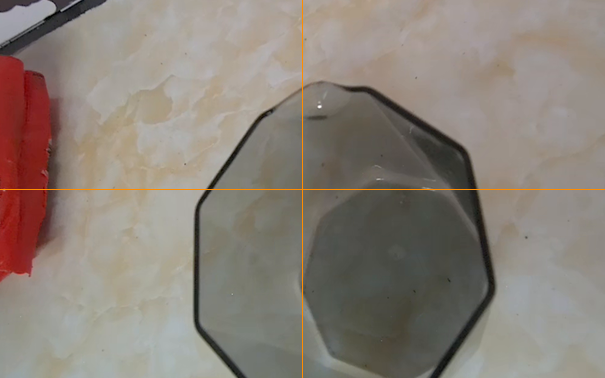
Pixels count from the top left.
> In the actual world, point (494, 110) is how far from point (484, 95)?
A string stretched from point (494, 110) to point (484, 95) would measure 1 centimetre.
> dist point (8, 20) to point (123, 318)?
Straight-line distance, point (8, 20) to point (123, 318): 28 centimetres.
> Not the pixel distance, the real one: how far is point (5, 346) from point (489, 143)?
A string stretched from point (5, 346) to point (489, 143) would measure 31 centimetres.
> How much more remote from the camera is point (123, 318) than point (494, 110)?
The range offset of point (123, 318) beyond point (494, 110) is 5 centimetres.
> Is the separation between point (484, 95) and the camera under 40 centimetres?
Yep.
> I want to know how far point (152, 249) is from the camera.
Point (152, 249) appears at a camera distance of 25 centimetres.
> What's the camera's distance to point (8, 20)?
Looking through the camera, point (8, 20) is about 37 centimetres away.
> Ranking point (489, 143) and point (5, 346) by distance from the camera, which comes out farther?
Depth comparison of point (489, 143) and point (5, 346): the farther is point (5, 346).
